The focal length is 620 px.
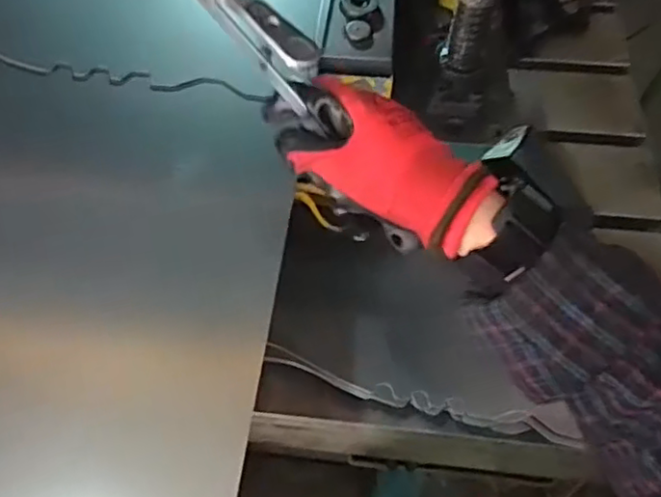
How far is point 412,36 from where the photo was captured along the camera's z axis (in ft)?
2.527

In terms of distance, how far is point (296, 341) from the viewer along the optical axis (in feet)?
2.443

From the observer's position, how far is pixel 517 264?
0.337 m

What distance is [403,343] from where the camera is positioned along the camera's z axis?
74.4cm

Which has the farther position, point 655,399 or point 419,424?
point 419,424

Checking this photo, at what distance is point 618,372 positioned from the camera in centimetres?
33.9

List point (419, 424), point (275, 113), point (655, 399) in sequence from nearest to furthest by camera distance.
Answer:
point (655, 399) < point (275, 113) < point (419, 424)

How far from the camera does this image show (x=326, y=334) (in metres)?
0.747

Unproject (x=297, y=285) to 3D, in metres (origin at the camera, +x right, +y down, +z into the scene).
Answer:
(-0.044, 0.044, 0.766)

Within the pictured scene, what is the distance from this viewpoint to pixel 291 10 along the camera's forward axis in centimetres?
63.5

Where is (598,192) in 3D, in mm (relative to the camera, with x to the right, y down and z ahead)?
(391, -84, 957)

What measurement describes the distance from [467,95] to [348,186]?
34.0cm

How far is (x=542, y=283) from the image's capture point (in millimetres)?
334

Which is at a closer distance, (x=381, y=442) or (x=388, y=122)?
(x=388, y=122)

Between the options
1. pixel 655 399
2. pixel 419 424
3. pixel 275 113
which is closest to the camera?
pixel 655 399

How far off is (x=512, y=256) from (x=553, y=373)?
67mm

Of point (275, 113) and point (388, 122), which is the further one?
point (275, 113)

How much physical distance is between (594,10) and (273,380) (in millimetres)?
804

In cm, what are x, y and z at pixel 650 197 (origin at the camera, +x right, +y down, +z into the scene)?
(45.3, -7.4, 93.2)

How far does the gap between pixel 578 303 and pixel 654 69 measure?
2.465m

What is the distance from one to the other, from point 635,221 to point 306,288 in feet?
1.632

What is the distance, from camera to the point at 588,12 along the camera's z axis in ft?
3.438

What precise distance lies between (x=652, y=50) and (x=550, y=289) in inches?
94.44
